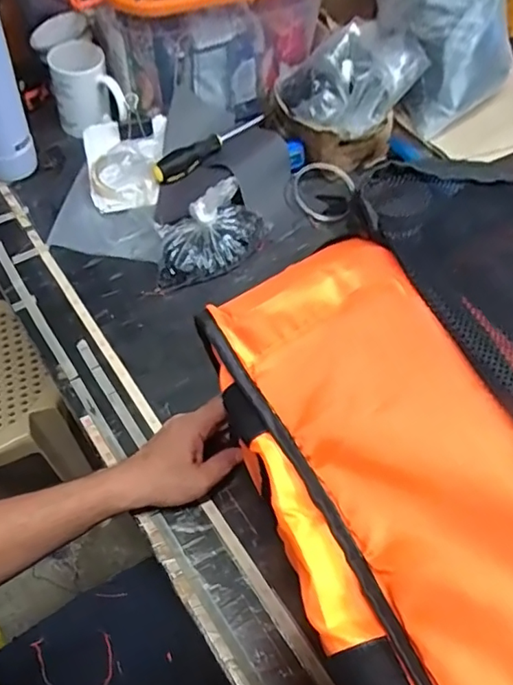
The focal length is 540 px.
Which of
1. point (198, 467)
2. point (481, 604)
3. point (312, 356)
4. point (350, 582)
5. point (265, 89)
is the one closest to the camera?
point (481, 604)

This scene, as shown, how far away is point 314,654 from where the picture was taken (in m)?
0.456

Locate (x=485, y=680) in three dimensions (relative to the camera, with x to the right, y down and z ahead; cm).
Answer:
(10.8, 15.9, 23.8)

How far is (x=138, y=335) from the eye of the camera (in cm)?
67.8

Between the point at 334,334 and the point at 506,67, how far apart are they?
2.564ft

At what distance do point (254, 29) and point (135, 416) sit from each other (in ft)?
1.873

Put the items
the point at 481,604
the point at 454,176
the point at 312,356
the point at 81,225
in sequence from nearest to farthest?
the point at 481,604 → the point at 312,356 → the point at 454,176 → the point at 81,225

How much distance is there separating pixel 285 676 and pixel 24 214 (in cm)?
69.0

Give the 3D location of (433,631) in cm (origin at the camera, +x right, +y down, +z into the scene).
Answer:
(8.9, 14.6, 25.7)

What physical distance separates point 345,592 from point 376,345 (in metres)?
0.136

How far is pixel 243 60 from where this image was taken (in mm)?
887

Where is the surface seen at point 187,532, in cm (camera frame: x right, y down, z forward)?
(-7.0, 19.7, 52.2)

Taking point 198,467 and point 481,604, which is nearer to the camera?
point 481,604

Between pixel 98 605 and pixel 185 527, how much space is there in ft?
0.439

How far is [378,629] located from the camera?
265 millimetres

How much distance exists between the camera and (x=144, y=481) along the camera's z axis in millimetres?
489

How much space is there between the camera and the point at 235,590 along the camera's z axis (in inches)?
19.23

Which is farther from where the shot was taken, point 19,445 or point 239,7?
point 19,445

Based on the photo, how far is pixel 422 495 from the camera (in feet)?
0.923

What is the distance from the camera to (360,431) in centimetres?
30.6

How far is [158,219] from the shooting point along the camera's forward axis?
776 mm

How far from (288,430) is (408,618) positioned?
121 millimetres

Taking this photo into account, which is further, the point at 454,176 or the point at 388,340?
the point at 454,176
